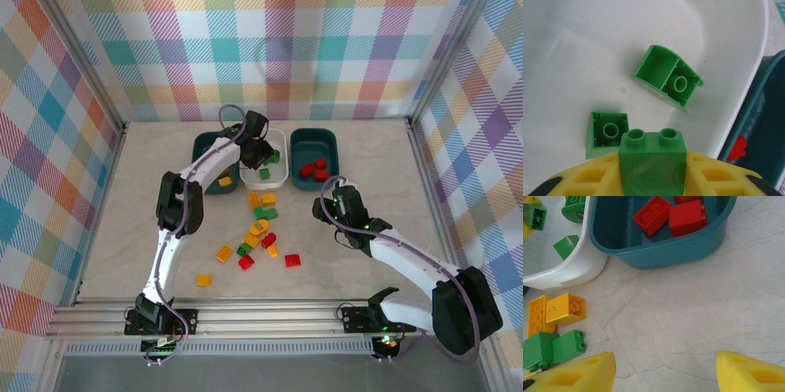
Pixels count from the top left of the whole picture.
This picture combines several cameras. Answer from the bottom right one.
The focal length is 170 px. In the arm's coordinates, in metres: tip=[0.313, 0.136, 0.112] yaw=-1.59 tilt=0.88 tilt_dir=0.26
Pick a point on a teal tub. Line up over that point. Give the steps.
Teal tub: at (664, 255)
Where the gripper would land: (694, 362)
Error right in the picture ≈ -0.017 m
Error up in the picture ≈ 0.107 m
Picture right, in the arm's axes = (cos(yaw), sin(yaw)) = (cos(-1.59), sin(-1.59)) = (-0.019, -1.000)
Picture up, in the arm's axes = (-sin(yaw), cos(yaw)) = (1.000, -0.019)
Move = error right × picture right + error up × picture up = -0.017 × (-0.019, -1.000) + 0.107 × (1.000, -0.019) = (0.107, 0.015) m
Goal = tip + move = (0.313, 0.136) + (0.107, 0.015) = (0.420, 0.151) m
Length of the move = √(0.107² + 0.015²) = 0.108 m
Lined up before moving (within 0.02 m)? 0.108 ≥ 0.02, so no
